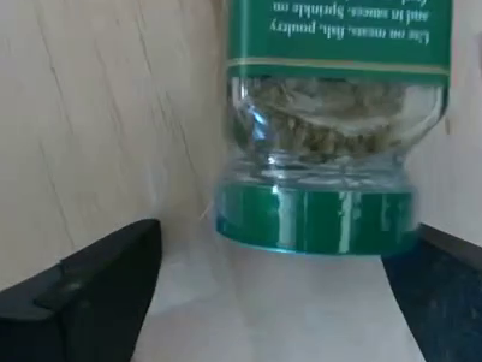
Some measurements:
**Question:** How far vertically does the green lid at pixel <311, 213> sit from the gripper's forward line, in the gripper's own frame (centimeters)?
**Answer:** up: 2

